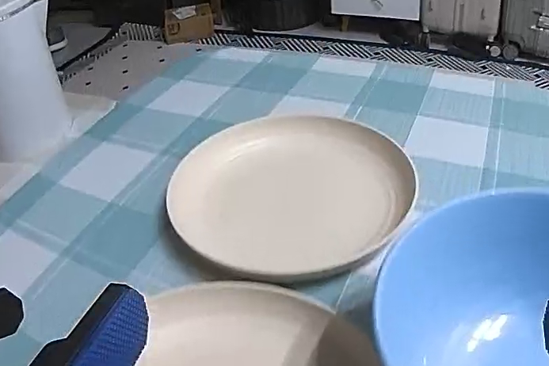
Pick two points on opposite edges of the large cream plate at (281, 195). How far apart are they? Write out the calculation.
Actual size ~ 21.3 cm
Edge pixels: (166, 197), (414, 197)
Apparent size = 414 - 166 = 248 px
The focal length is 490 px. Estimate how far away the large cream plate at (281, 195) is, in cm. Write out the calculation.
Distance from the camera = focal length * actual size / apparent size = 490 * 21.3 / 248 = 42.1 cm
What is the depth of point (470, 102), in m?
0.57
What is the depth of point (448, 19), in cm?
190.3
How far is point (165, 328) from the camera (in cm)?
28.6
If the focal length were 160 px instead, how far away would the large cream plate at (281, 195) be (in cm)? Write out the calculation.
Distance from the camera = focal length * actual size / apparent size = 160 * 21.3 / 248 = 13.7 cm
